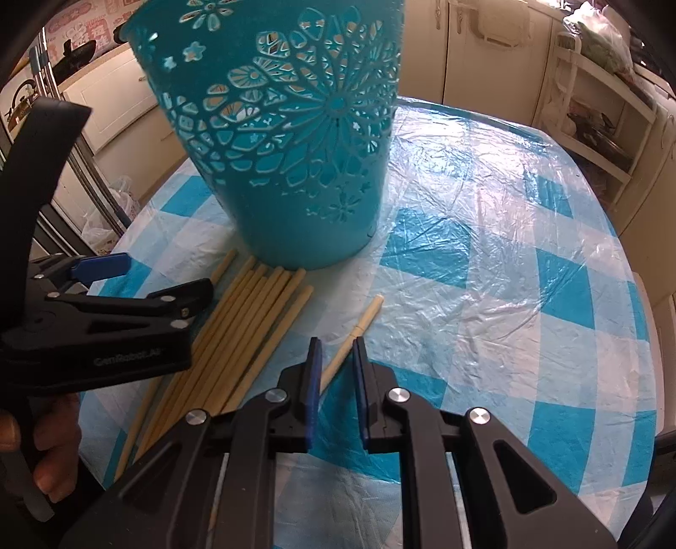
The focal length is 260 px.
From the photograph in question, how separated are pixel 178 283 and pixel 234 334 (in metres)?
0.069

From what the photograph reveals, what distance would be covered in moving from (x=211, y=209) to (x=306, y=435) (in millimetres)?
199

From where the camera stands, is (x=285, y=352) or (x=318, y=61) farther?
(x=285, y=352)

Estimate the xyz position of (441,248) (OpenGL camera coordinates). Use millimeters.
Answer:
(67, 22, -159)

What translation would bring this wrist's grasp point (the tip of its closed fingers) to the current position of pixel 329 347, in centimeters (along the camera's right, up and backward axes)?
(-0.6, 0.3, -0.2)

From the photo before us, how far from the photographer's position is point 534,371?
0.108 m

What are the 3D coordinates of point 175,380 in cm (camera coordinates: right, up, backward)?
(-9.3, -5.6, -12.0)

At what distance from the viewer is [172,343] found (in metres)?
0.088

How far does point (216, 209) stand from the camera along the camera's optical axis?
0.200m

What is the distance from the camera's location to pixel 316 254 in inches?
5.74

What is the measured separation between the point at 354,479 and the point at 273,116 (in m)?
0.150

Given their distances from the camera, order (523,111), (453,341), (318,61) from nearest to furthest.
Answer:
1. (318,61)
2. (453,341)
3. (523,111)

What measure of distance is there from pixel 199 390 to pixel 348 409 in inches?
3.16

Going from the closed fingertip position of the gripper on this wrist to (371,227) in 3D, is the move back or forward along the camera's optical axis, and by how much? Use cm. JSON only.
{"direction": "forward", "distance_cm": 2.6}

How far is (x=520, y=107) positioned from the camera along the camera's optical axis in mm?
607

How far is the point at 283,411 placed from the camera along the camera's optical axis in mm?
75

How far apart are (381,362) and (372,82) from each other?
12.5cm

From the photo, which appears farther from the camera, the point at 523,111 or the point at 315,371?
the point at 523,111

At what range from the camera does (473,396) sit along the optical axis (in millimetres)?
108

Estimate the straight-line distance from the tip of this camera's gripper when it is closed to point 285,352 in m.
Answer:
0.029

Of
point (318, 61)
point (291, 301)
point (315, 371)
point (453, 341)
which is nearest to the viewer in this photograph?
point (318, 61)

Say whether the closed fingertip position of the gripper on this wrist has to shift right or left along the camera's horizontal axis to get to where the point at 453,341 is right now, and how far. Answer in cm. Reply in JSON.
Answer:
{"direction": "right", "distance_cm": 6.0}

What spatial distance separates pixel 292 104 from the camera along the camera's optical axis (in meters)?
0.070

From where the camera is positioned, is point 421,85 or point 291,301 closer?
point 291,301

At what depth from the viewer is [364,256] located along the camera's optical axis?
0.527ft

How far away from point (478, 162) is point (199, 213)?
266mm

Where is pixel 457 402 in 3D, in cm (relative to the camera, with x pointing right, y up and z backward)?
(5.9, -5.9, -10.8)
